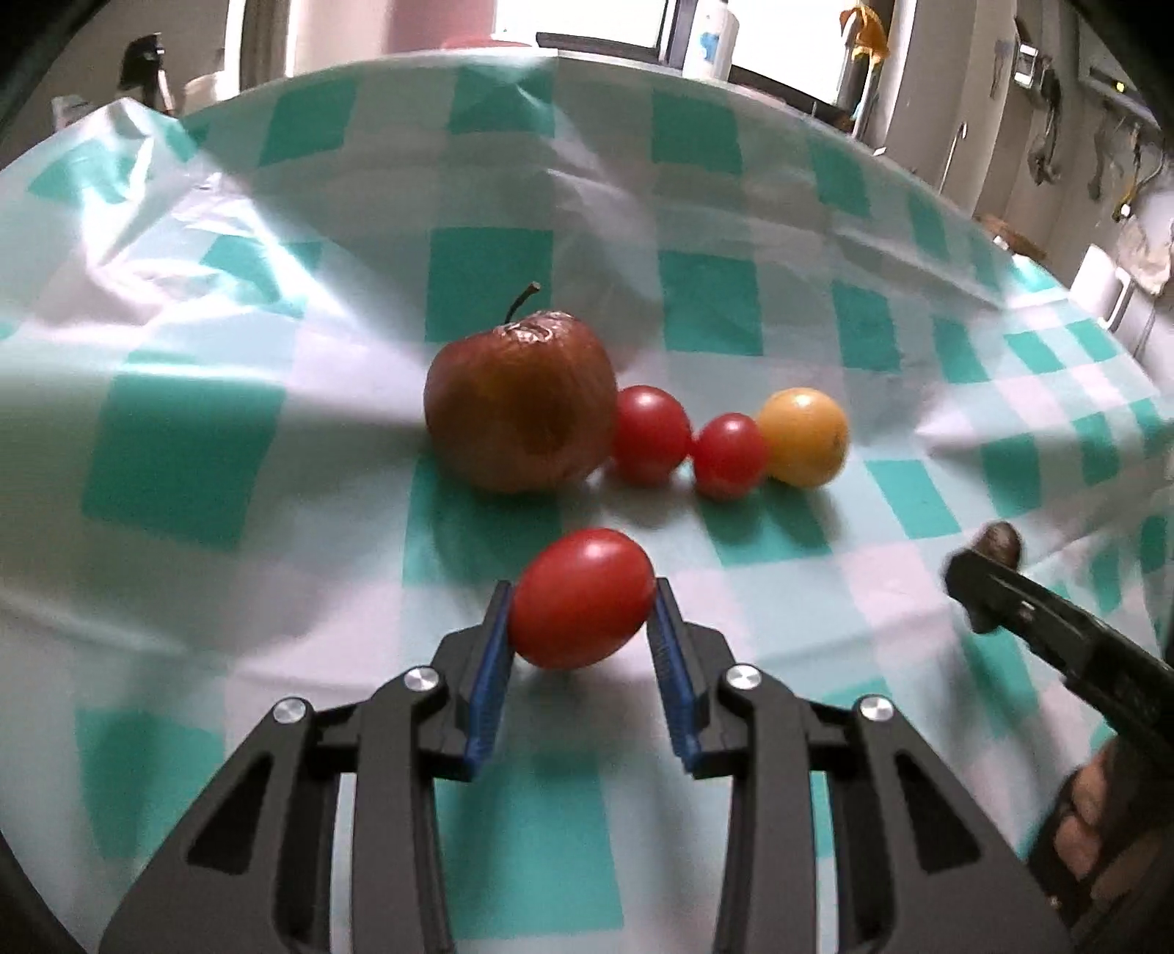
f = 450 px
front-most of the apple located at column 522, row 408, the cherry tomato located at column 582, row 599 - The cherry tomato
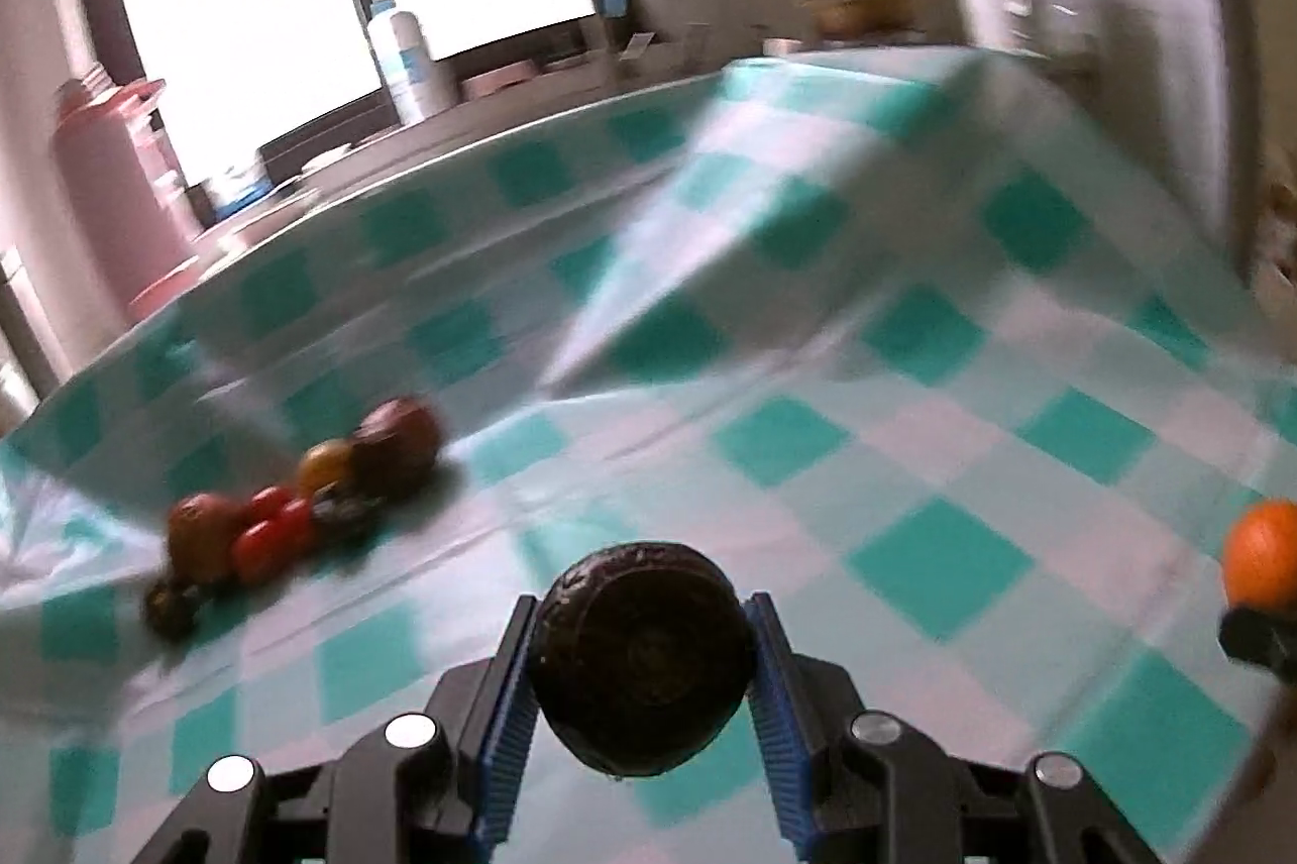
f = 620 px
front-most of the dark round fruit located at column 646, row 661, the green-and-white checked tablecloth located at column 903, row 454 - The dark round fruit
